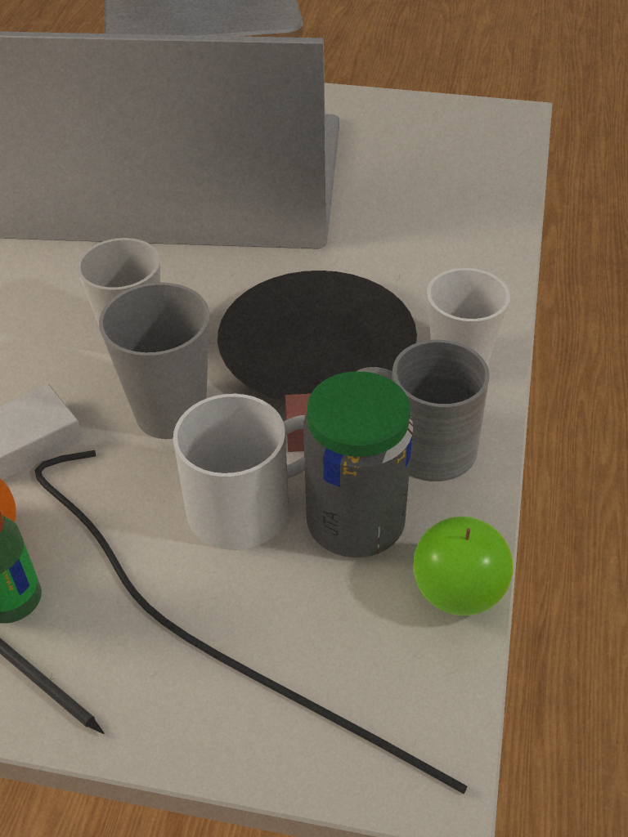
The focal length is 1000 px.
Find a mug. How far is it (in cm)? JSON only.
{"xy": [230, 449], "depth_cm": 77.8}
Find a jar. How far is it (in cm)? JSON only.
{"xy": [356, 463], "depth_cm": 65.9}
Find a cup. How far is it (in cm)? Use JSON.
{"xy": [164, 372], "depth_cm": 75.6}
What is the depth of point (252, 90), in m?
0.855
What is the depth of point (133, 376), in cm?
76.3
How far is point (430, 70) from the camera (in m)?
2.992
